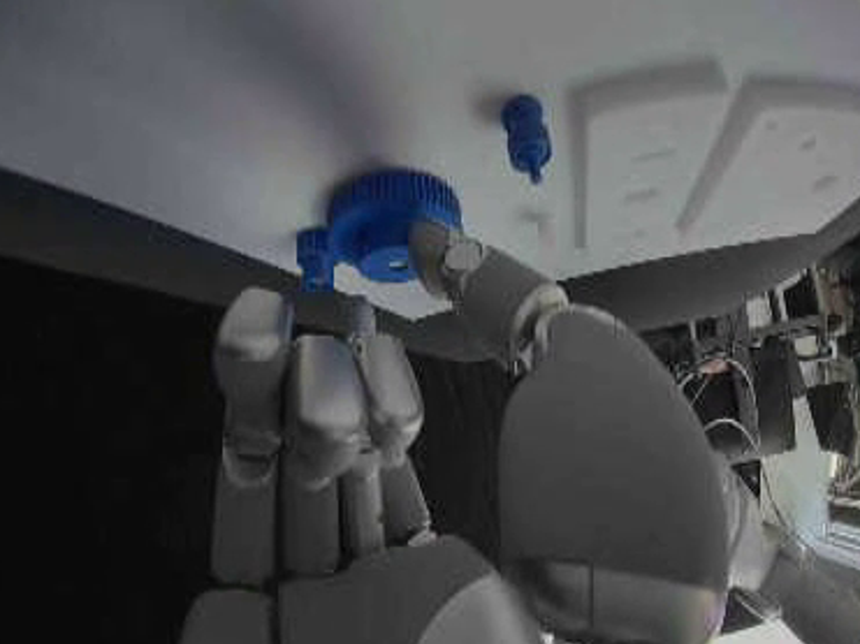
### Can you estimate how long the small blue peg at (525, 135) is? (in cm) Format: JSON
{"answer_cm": 2.4}

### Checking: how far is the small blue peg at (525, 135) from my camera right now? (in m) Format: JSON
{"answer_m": 0.083}

